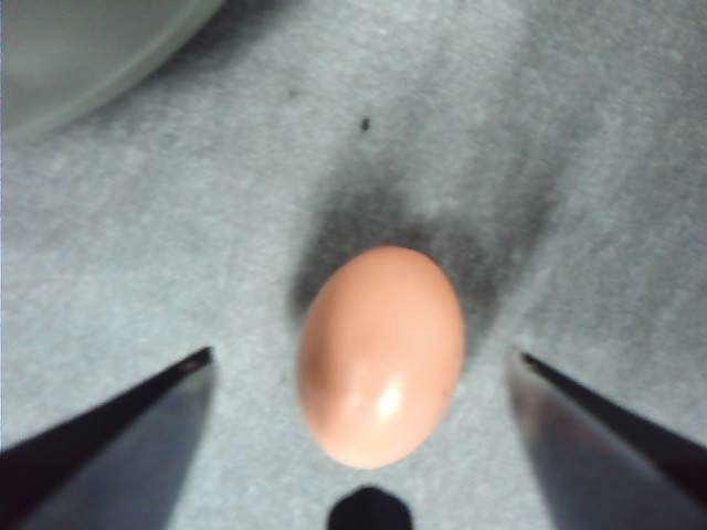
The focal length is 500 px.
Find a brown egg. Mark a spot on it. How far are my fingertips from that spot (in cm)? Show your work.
Where the fingertips would meet: at (361, 359), depth ≈ 13.4 cm
Brown egg: at (381, 347), depth ≈ 12.3 cm
Ahead = object depth − fingertip depth = 12.3 − 13.4 = -1.1 cm
Right of the fingertips ≈ 0.5 cm
Down from the fingertips ≈ -0.5 cm
Straight-line distance = √(ahead² + right² + down²) = √((-1.1)² + 0.5² + (-0.5)²) = 1.3 cm
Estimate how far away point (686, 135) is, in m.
0.137
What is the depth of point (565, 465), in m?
0.104
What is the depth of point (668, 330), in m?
0.144
